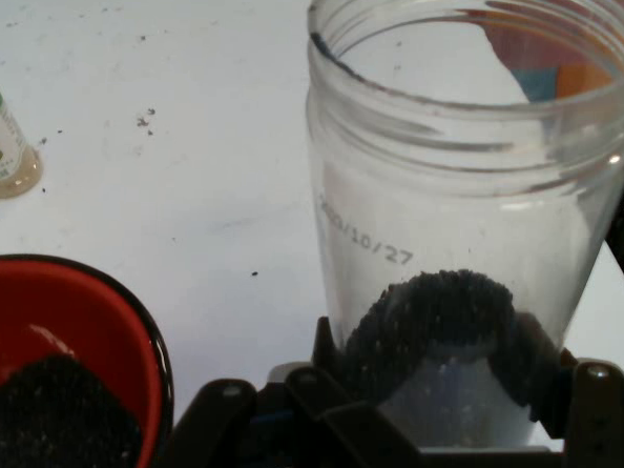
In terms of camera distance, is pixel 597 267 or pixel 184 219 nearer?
pixel 597 267

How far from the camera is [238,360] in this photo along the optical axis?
11.63 inches

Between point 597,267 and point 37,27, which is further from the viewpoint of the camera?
point 37,27

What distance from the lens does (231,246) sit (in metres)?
0.338

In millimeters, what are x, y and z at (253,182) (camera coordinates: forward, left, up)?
(366, 34, 30)

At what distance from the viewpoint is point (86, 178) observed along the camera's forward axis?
1.248ft

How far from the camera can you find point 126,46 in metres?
0.460

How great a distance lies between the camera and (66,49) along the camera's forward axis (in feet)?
1.522

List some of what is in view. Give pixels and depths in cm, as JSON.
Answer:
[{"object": "red bowl", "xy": [99, 300], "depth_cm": 25.7}]

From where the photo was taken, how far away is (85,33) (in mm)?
475

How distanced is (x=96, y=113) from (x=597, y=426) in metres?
0.378

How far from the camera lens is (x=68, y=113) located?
41.9 cm

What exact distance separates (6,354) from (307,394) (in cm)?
20.9

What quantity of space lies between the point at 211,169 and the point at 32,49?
0.197m

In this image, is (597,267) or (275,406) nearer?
(275,406)

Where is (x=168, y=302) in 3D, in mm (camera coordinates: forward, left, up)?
(320, 72, -34)

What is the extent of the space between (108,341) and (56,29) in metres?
0.311

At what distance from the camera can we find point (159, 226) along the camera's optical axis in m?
0.351
